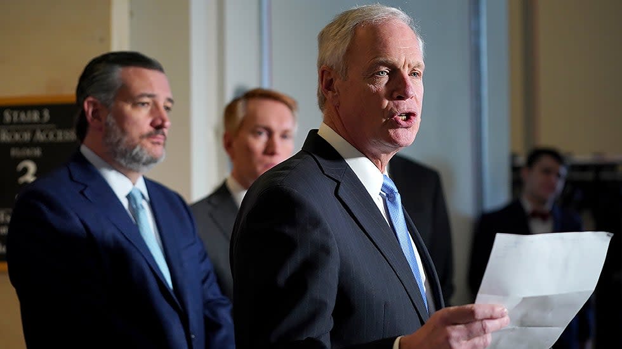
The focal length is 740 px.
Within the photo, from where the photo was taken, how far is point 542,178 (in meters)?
4.86

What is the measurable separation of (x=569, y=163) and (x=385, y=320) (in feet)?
15.4

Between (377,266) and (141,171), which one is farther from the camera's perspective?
(141,171)

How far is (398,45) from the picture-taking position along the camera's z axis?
1601 mm

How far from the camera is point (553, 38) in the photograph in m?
7.67

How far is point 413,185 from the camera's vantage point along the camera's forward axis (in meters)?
3.90

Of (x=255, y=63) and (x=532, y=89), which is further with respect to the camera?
(x=532, y=89)

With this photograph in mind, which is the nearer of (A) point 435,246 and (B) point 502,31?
(A) point 435,246

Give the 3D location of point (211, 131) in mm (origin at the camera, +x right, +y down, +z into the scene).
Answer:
(-494, -215, 3674)

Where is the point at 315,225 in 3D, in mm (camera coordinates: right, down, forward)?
(8, 96, 1398)

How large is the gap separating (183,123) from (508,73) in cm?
257

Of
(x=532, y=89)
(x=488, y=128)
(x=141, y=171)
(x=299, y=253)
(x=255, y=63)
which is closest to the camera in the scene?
(x=299, y=253)

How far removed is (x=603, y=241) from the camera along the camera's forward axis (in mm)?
1560

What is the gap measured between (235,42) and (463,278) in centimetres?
220

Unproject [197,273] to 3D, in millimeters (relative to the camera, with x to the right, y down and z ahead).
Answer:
(-374, 327, 2439)

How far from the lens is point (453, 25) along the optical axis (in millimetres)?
4223

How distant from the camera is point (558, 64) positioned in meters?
7.61

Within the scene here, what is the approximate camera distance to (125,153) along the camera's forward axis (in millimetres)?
2342

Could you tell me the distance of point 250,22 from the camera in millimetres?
3986

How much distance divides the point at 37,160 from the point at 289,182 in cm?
204

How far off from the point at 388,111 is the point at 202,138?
7.02 feet

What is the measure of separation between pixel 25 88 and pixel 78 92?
81 centimetres

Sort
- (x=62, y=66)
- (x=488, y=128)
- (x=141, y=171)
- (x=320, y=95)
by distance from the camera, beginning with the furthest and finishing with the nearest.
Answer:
1. (x=488, y=128)
2. (x=62, y=66)
3. (x=141, y=171)
4. (x=320, y=95)
